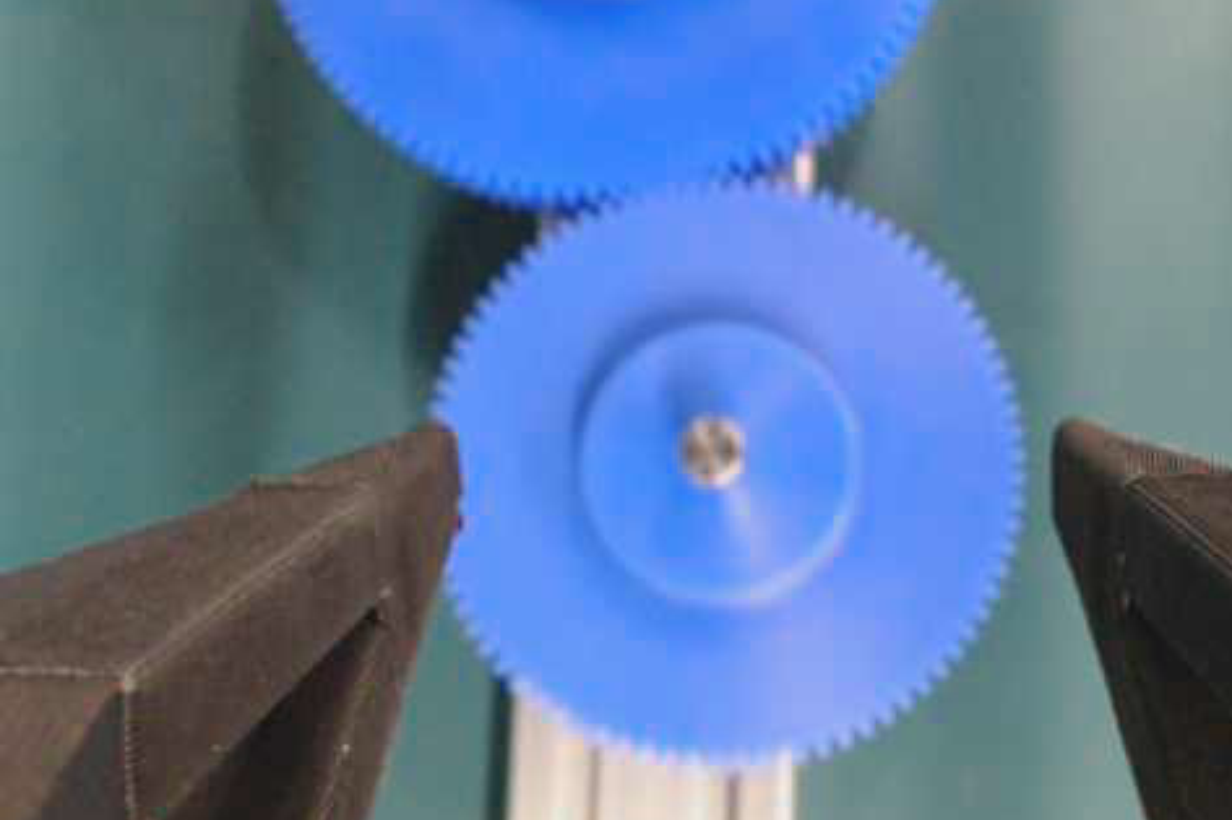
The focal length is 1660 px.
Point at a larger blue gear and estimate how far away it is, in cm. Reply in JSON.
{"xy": [748, 623], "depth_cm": 33.1}
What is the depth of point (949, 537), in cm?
33.3
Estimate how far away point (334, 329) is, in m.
0.401
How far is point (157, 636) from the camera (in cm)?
10.2
